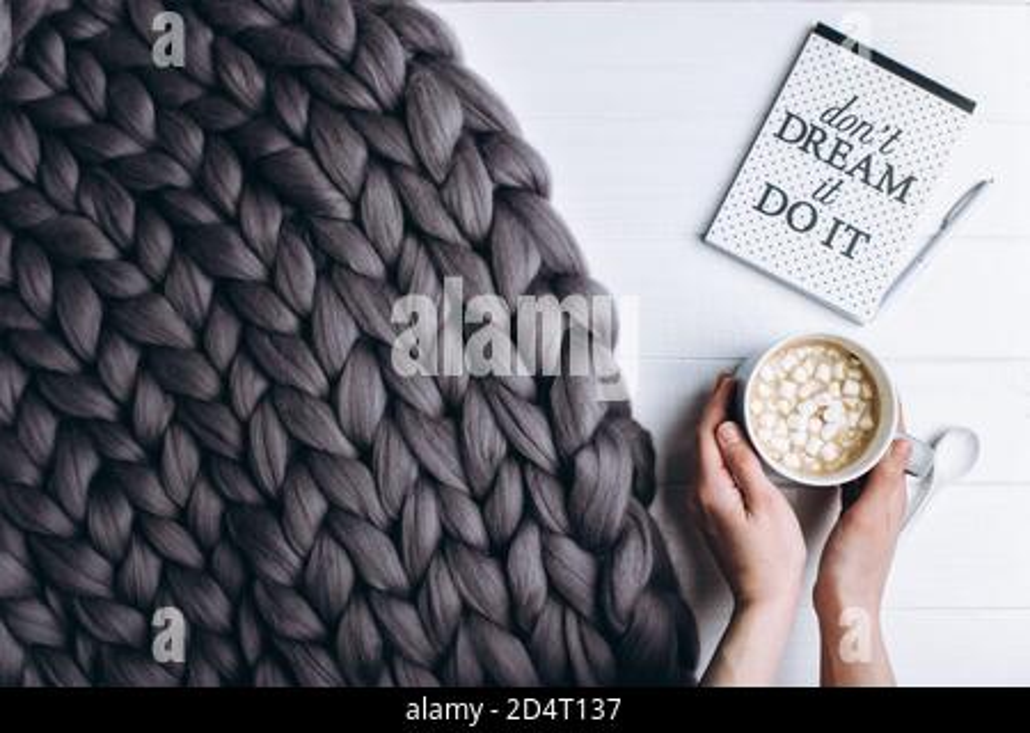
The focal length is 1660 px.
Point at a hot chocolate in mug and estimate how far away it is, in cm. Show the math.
Location: (822, 411)
Edges: (738, 372), (932, 459)
Apparent size = sqrt((932 - 738)^2 + (459 - 372)^2) = 213 px
Actual size: about 15.6 cm
Distance from the camera = focal length * actual size / apparent size = 1660 * 15.6 / 213 = 121.6 cm
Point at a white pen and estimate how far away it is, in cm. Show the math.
Location: (935, 239)
Edges: (880, 305), (985, 179)
Apparent size = sqrt((985 - 880)^2 + (305 - 179)^2) = 164 px
Actual size: about 12.6 cm
Distance from the camera = focal length * actual size / apparent size = 1660 * 12.6 / 164 = 127.5 cm
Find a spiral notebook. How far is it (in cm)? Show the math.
Location: (841, 172)
Edges: (790, 285), (893, 60)
Apparent size = sqrt((893 - 790)^2 + (285 - 60)^2) = 247 px
Actual size: about 18.9 cm
Distance from the camera = focal length * actual size / apparent size = 1660 * 18.9 / 247 = 127.0 cm
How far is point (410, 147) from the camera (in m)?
1.142
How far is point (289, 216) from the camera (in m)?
1.133
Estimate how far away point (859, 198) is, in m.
1.271
